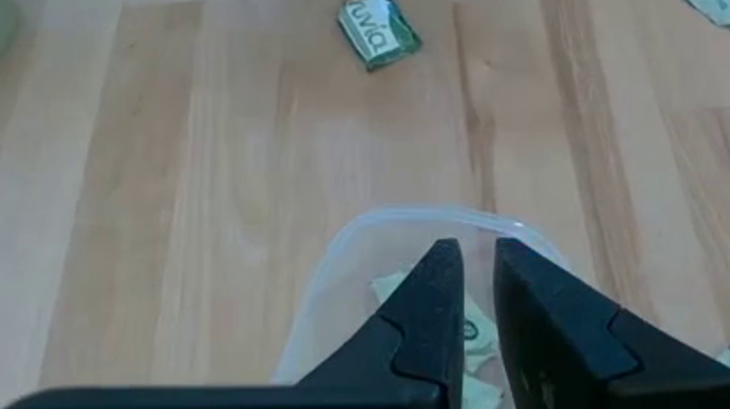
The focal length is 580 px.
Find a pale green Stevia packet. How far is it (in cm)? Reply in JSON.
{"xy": [385, 41], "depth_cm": 29.7}
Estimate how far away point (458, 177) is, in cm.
26.8
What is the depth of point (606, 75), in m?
0.290
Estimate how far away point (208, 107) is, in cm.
29.4
